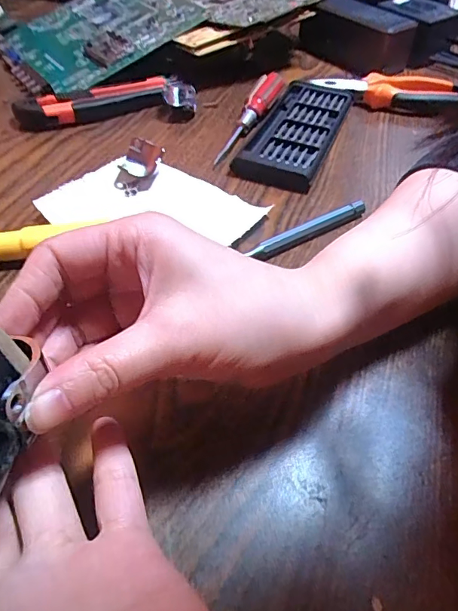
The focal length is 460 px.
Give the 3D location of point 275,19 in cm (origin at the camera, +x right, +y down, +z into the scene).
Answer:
(4.7, -29.0, 45.7)

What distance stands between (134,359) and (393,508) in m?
0.130

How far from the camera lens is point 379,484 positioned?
0.658 ft

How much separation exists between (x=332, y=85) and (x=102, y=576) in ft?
1.476

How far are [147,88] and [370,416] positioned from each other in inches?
14.78

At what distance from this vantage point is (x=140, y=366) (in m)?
0.151

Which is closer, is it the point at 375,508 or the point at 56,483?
the point at 56,483

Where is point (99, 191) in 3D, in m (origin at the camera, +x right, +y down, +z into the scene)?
(-0.096, -0.084, 0.343)

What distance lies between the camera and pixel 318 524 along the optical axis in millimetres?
190

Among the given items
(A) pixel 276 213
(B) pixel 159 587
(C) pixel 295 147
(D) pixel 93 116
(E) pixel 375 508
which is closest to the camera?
(B) pixel 159 587

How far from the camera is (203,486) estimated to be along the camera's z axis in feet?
0.658

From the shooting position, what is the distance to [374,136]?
0.411m

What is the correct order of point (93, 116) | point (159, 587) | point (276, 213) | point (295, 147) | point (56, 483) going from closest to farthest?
point (159, 587) → point (56, 483) → point (276, 213) → point (295, 147) → point (93, 116)

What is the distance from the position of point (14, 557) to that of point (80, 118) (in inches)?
14.52

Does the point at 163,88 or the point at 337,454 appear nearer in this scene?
the point at 337,454

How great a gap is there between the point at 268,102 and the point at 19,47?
289 millimetres

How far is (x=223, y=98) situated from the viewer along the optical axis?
45.6 centimetres

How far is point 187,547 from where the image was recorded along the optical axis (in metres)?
0.184

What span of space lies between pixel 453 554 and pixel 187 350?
0.450 ft

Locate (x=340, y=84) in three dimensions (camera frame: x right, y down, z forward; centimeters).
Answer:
(11.0, -21.8, 44.3)

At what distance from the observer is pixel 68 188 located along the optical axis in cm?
33.0

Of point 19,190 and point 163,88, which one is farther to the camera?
point 163,88

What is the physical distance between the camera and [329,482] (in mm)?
200
